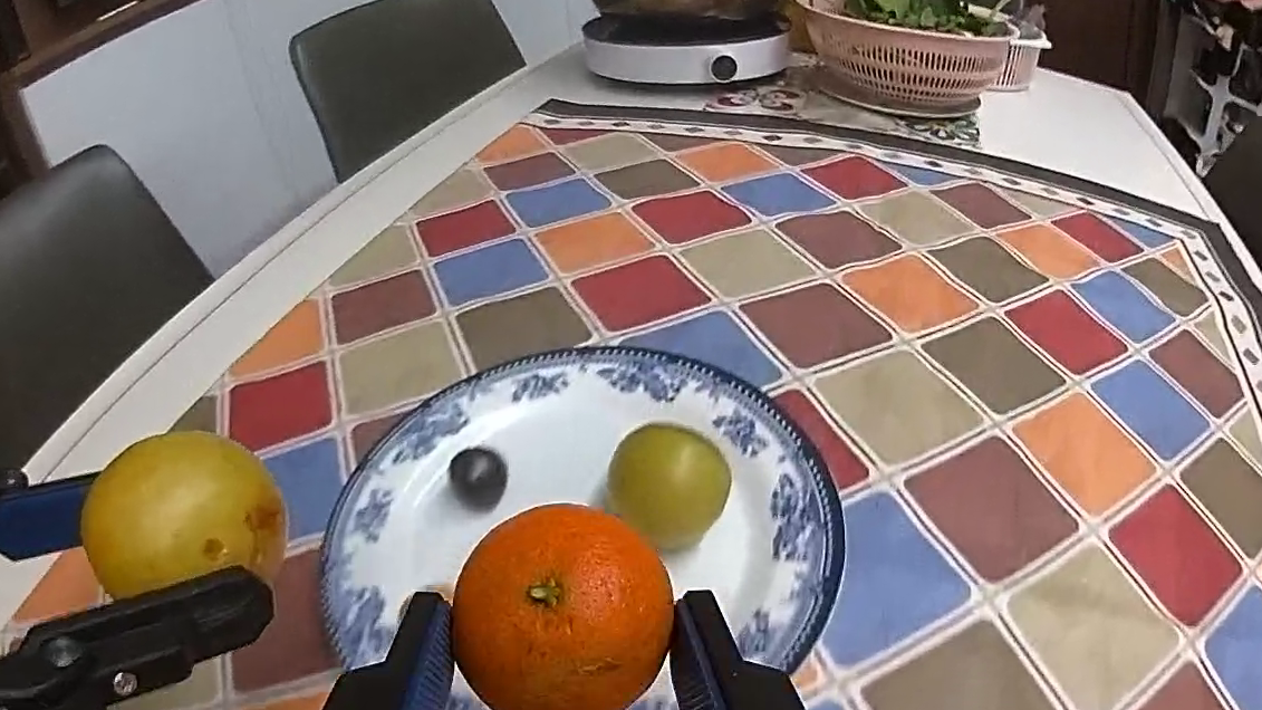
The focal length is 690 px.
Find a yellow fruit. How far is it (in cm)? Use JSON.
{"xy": [184, 511], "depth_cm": 12.3}
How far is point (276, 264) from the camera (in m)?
0.52
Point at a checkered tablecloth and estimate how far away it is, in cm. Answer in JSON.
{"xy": [999, 439], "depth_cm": 28.8}
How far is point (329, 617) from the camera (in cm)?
25.7
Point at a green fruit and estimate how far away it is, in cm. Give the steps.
Pixel: (670, 483)
Endpoints: (619, 442), (715, 521)
Size in pixels = sqrt((715 - 619)**2 + (521 - 442)**2) = 124 px
Actual size ~ 4.6 cm
Distance from the camera = focal length * actual size / size in pixels = 690 * 4.6 / 124 = 25.6 cm
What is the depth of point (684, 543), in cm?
25.3
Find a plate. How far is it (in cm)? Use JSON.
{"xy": [798, 539], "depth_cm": 25.6}
